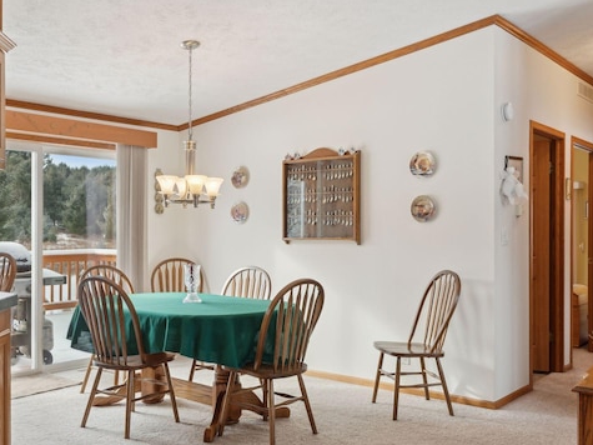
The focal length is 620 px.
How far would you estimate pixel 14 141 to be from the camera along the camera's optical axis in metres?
5.26

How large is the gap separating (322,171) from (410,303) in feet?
4.50

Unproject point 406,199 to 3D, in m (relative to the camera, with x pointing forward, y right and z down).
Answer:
(4.89, 0.86, -0.18)

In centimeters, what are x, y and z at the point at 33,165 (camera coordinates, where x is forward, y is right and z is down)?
(541, -229, -49)

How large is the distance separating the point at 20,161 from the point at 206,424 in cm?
289

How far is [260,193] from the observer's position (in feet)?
19.4

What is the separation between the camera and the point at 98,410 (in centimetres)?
428

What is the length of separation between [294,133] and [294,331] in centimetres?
247

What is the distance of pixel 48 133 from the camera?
17.6 ft

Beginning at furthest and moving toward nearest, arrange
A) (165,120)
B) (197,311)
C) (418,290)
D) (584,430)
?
(165,120), (418,290), (197,311), (584,430)

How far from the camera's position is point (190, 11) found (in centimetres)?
393

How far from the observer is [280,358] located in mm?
3657

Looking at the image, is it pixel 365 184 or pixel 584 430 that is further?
pixel 365 184

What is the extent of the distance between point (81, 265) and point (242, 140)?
1.92 m

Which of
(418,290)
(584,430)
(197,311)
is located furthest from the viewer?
(418,290)

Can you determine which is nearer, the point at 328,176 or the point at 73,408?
the point at 73,408

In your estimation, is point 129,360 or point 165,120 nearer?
point 129,360

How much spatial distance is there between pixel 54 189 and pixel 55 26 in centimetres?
194

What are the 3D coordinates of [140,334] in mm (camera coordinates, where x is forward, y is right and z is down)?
(3783, -951, 681)

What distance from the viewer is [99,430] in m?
3.85

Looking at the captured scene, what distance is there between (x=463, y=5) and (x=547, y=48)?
1.39 metres

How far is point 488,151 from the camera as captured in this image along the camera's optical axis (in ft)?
14.5

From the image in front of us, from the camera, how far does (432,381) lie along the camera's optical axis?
4.71 m
